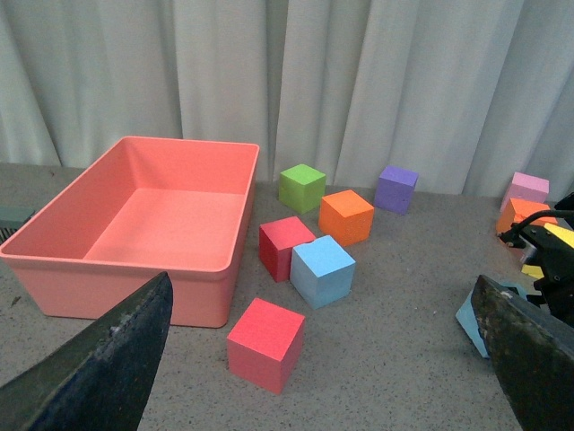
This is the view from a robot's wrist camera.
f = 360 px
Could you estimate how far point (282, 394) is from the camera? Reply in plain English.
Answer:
It's 35.5 cm away.
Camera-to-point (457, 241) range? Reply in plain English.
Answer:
Roughly 59.8 cm from the viewpoint.
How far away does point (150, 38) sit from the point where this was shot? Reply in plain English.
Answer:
Maybe 60.5 cm.
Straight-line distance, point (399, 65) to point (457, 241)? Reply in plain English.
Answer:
The distance is about 31.0 cm.
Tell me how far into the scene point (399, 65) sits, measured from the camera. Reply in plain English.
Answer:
Roughly 59.2 cm from the viewpoint.
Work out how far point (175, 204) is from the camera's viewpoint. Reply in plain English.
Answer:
The depth is 63.2 cm.
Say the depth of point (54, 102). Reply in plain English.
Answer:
Approximately 68.1 cm.
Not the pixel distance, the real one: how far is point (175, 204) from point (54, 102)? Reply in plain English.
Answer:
Approximately 32.2 cm.
